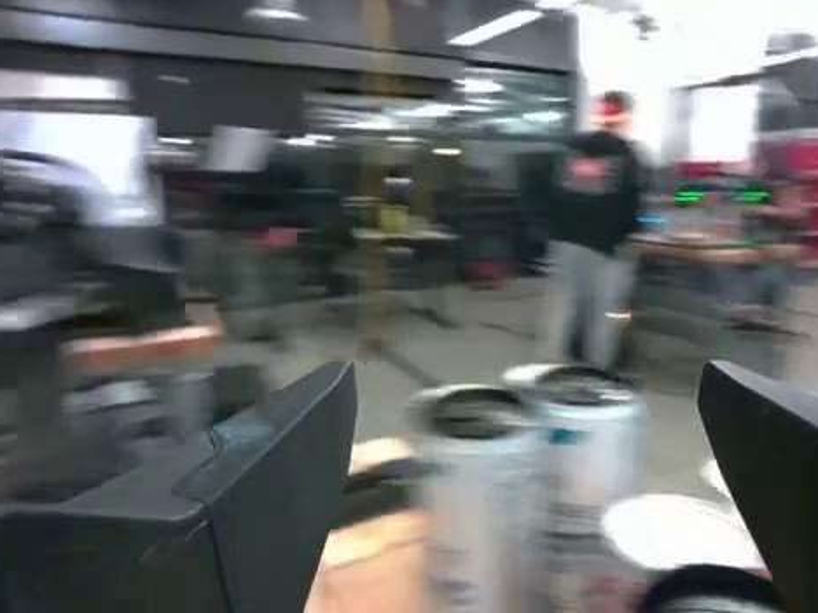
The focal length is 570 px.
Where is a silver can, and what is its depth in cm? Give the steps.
Location: (479, 435)
Endpoints: (422, 499), (535, 499)
Size in the image = 535 - 422 = 113 px
True size ≈ 4.9 cm
Distance from the camera = focal length * true size / size in the image = 570 * 4.9 / 113 = 24.7 cm
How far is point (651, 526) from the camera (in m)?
0.228
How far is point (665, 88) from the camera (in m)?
4.484
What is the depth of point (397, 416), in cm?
290.0
